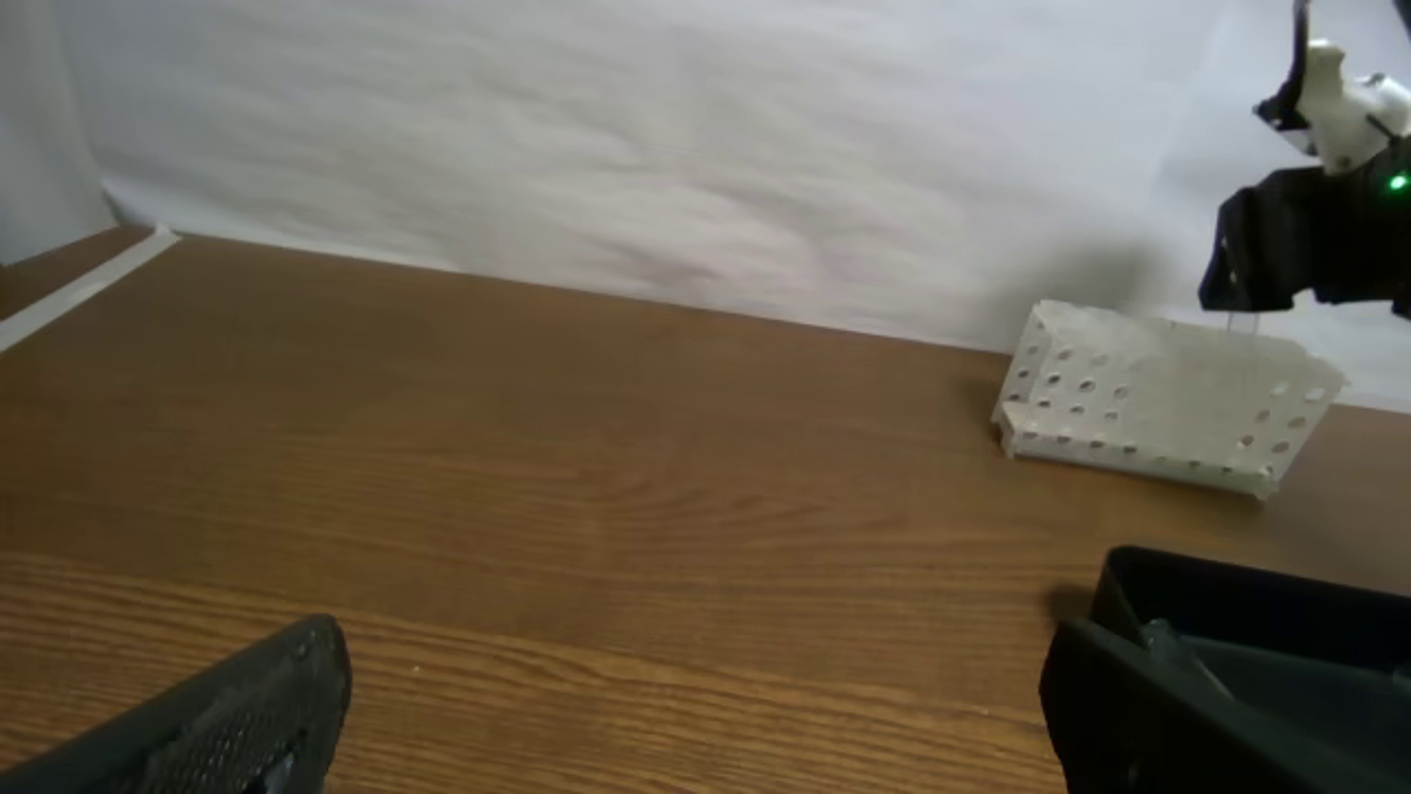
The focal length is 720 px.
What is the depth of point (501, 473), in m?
0.406
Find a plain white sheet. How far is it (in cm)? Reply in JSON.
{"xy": [885, 166], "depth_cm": 56.9}
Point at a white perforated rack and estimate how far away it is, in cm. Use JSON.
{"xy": [1158, 398], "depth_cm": 44.6}
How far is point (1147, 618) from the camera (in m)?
0.349
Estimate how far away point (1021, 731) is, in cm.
29.6
